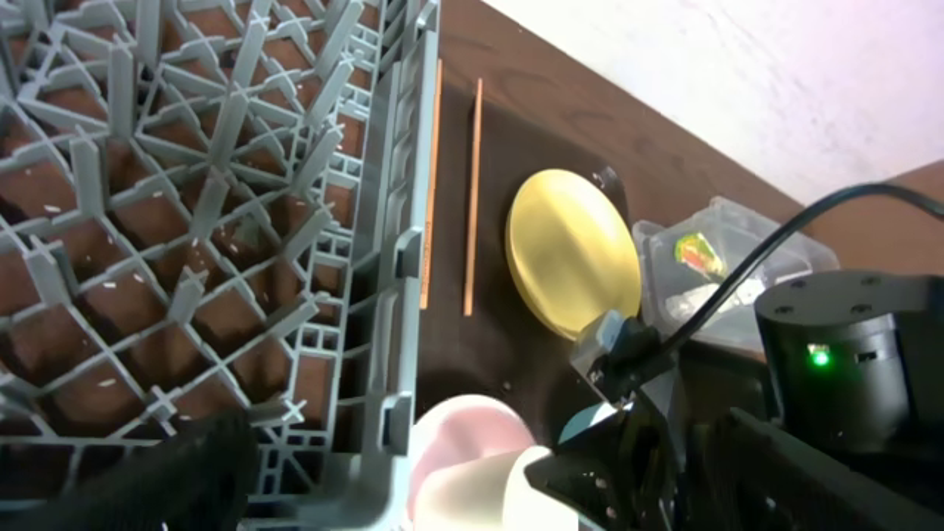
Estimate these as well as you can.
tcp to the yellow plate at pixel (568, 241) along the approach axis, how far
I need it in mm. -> The yellow plate: 388 millimetres.
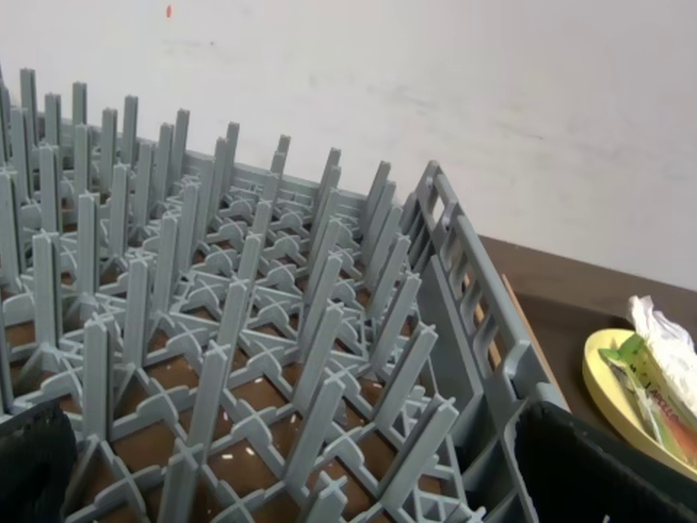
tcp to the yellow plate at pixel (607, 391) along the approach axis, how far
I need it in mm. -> The yellow plate: 226 millimetres.
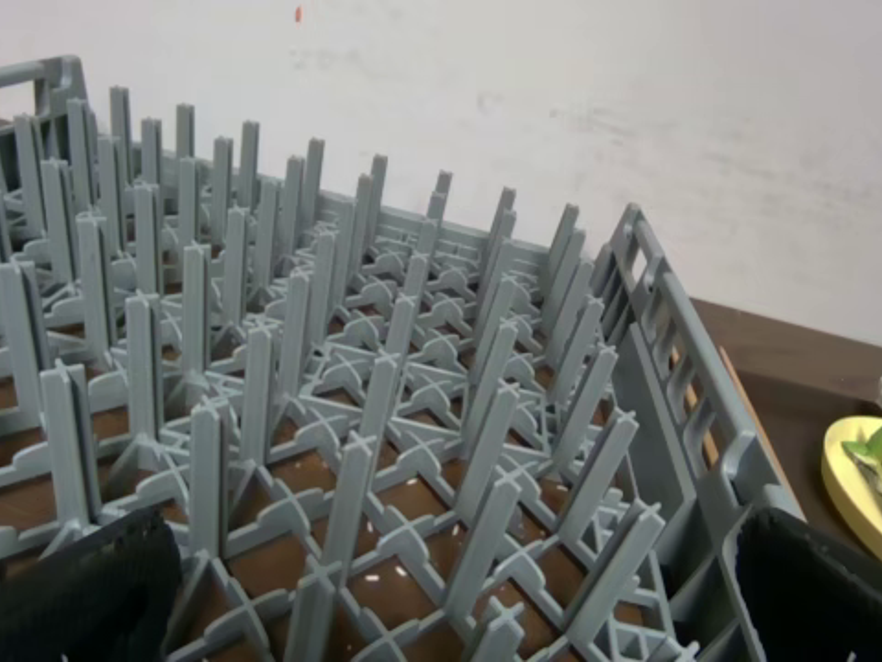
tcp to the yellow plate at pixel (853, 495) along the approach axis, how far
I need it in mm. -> The yellow plate: 227 millimetres.
